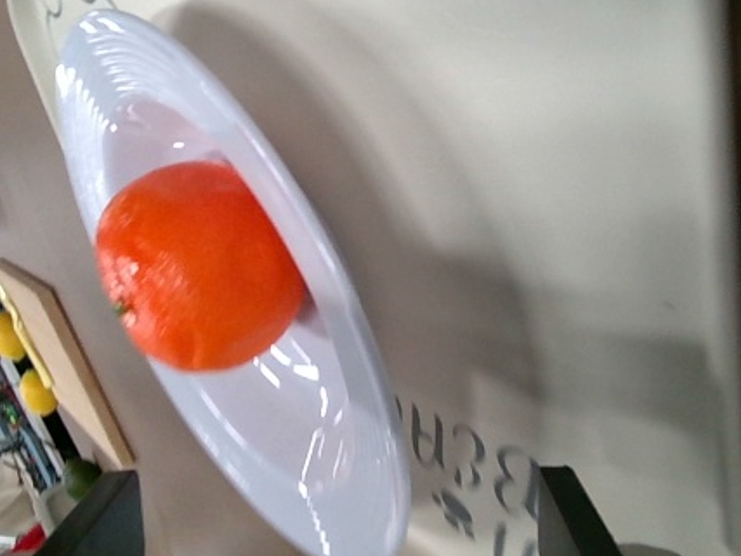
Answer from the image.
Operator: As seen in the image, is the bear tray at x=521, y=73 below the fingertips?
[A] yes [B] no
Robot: [B] no
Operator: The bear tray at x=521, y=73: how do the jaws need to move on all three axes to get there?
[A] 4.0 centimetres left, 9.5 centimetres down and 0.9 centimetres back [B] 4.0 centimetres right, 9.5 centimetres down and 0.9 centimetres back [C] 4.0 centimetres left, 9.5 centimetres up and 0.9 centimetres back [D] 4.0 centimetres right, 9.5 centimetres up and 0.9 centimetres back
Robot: [D] 4.0 centimetres right, 9.5 centimetres up and 0.9 centimetres back
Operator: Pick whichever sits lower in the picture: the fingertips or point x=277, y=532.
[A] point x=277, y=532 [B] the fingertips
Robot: [A] point x=277, y=532
